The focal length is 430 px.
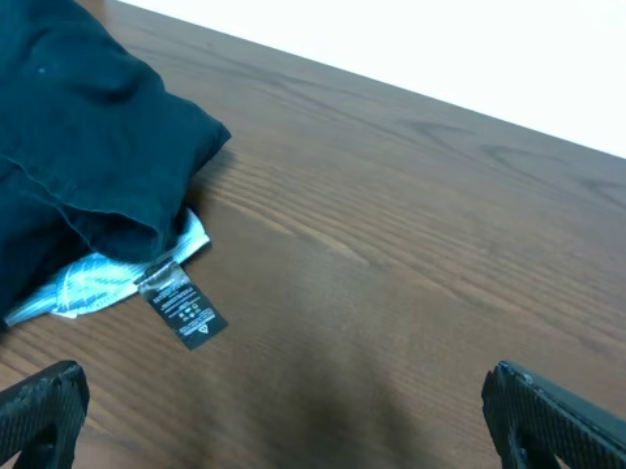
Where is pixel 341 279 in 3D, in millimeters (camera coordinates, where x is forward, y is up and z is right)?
(310, -33, 20)

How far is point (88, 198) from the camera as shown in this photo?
223 mm

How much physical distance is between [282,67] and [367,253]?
1.117 ft

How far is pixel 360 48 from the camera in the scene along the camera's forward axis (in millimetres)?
575

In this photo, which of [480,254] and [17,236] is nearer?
[17,236]

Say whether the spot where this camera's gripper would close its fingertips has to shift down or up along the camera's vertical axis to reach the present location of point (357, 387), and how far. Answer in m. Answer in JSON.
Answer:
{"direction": "down", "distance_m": 0.057}

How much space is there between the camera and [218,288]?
28.1 centimetres

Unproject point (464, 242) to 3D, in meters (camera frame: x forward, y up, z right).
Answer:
(0.370, -0.007, 0.129)

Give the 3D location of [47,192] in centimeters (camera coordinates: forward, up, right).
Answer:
(21.7, 2.3, -14.2)

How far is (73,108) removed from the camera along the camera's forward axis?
25.6 centimetres

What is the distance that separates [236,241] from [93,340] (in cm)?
11.9

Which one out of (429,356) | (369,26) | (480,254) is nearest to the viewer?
(429,356)

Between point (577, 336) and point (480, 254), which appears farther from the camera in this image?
point (480, 254)

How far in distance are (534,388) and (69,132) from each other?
0.26 m

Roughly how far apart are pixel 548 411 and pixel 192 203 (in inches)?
11.76

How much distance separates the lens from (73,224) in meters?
0.22

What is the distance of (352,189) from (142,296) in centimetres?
21.0

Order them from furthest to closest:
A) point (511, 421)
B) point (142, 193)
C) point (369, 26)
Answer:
point (369, 26)
point (142, 193)
point (511, 421)

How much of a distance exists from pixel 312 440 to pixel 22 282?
0.18m

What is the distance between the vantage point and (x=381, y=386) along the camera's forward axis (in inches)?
10.02

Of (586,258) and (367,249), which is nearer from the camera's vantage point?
(367,249)

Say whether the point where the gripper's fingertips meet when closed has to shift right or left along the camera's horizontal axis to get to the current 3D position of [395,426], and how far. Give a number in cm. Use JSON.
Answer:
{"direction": "right", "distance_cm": 5.2}

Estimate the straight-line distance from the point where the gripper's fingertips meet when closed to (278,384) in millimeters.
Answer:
156

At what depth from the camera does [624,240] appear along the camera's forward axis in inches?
16.50

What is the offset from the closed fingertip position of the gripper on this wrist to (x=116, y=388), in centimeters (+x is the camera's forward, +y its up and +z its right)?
(12.5, -4.9, -9.9)

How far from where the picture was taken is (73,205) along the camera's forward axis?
21.7 centimetres

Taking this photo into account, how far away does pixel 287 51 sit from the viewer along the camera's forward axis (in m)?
0.61
